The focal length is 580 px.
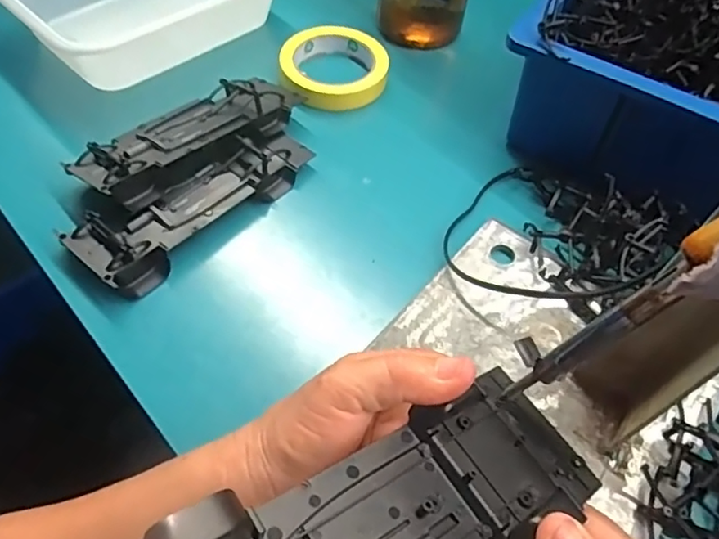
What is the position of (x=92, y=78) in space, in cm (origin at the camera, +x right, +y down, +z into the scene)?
(-22.8, -16.3, 48.9)

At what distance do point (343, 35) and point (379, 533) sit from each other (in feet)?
1.547

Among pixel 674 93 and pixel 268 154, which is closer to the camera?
pixel 674 93

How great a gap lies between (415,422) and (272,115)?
12.32 inches

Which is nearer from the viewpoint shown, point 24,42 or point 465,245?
point 465,245

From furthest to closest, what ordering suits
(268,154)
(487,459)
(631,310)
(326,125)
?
(326,125) → (268,154) → (487,459) → (631,310)

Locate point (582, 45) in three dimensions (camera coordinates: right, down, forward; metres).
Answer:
(0.177, -0.178, 0.463)

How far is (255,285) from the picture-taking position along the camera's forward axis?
420 mm

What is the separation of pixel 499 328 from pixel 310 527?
0.223 meters

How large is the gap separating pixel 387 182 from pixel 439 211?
2.16 inches

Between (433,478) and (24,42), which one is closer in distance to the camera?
(433,478)

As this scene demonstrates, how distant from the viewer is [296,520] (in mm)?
217

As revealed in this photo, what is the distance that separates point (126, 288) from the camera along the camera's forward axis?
15.52 inches

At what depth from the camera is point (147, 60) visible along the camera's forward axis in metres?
0.512

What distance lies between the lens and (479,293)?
1.371ft

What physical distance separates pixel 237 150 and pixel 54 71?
229 mm

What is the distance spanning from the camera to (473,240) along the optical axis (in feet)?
1.461

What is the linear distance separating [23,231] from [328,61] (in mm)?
317

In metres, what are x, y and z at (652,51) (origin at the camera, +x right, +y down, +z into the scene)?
(0.229, -0.171, 0.458)

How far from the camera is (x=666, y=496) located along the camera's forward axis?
0.334 metres

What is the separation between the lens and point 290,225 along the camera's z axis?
0.454m

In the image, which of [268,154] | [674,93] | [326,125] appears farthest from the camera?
[326,125]

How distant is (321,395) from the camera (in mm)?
257
